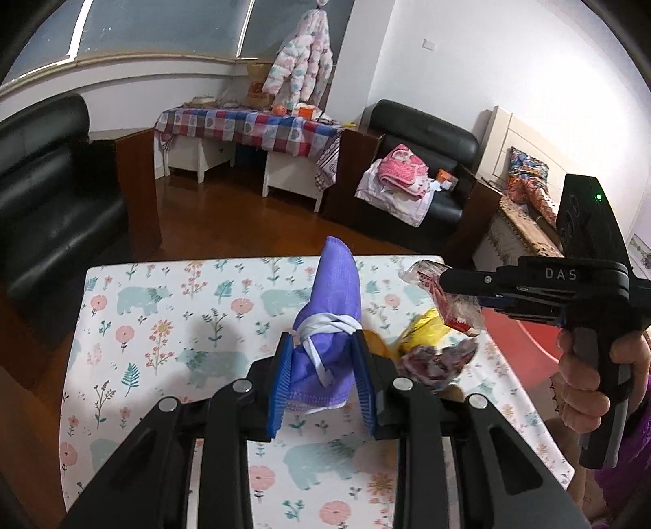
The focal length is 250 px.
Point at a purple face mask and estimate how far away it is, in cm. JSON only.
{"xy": [322, 368], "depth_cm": 11.0}
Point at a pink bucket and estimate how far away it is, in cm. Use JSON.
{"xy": [532, 353], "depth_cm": 25.5}
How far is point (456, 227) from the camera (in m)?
1.213
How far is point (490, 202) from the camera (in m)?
1.081
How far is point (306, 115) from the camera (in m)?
1.286
